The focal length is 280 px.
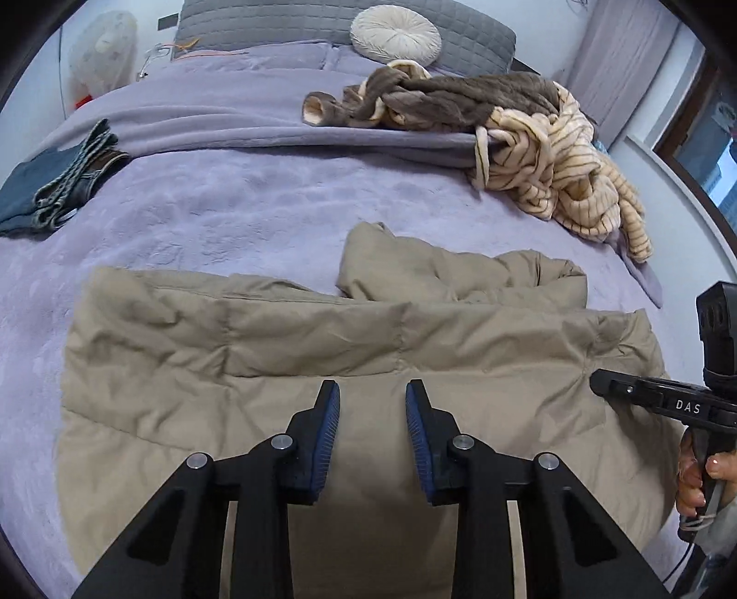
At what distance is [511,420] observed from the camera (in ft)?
0.440

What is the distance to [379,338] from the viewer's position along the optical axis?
0.149 m

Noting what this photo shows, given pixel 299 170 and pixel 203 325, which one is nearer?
pixel 203 325

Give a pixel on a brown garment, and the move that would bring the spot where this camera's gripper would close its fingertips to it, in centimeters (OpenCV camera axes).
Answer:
(461,99), offset (12.4, -33.5, 17.1)

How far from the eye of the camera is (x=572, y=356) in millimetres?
166

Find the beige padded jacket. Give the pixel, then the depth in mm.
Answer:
[323, 350], 146 mm

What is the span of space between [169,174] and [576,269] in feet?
1.590

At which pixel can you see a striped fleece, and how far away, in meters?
(562, 184), 0.393 meters

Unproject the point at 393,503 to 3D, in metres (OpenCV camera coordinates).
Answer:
(0.009, 0.079, 0.102)

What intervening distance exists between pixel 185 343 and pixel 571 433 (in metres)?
0.239

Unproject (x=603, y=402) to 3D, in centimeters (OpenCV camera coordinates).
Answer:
(17.8, 6.6, 16.0)

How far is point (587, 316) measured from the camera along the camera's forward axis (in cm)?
17.6

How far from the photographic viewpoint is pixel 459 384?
0.148 meters

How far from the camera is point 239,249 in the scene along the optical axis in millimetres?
234

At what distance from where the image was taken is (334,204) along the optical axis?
0.972 ft

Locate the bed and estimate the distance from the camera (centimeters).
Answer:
(221,203), 25.9 centimeters

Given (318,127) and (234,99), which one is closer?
(318,127)

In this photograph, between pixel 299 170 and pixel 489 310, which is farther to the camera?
pixel 299 170

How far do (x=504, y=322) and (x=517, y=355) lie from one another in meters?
0.023

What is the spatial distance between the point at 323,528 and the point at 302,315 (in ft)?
0.330

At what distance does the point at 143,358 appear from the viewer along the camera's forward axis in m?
0.128
